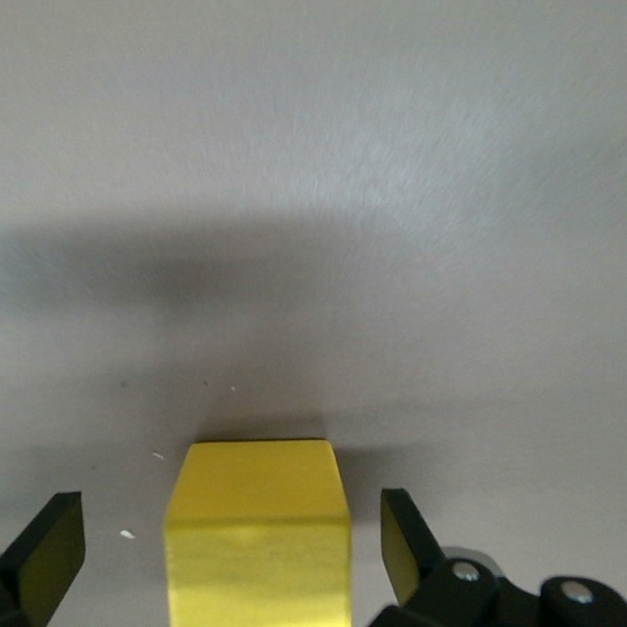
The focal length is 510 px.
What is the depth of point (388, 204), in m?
0.167
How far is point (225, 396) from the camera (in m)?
0.178
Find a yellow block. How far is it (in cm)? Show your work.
Pixel: (257, 525)
Opposite edges: (165, 533), (350, 533)
Size in the image = 350 − 165 = 185 px
Actual size ≈ 4.9 cm
Depth = focal length × actual size ÷ size in the image = 510 × 4.9 ÷ 185 = 13.5 cm
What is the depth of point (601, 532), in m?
0.186
